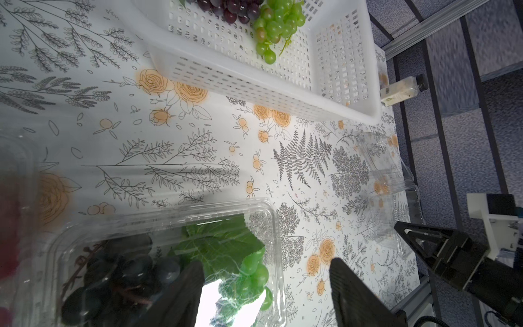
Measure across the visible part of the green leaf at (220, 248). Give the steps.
True size ≈ 5.8 cm
Endpoints: (195, 224), (240, 266)
Apparent size = √((240 − 195)² + (266 − 224)²) = 62 px
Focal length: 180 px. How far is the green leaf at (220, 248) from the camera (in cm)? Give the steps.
Depth = focal length × true size / apparent size = 180 × 5.8 / 62 = 16.8 cm
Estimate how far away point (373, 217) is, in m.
0.434
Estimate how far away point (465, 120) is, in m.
0.517
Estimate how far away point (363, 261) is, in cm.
38.3
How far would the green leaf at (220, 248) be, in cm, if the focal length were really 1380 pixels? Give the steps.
Depth = focal length × true size / apparent size = 1380 × 5.8 / 62 = 129.1 cm
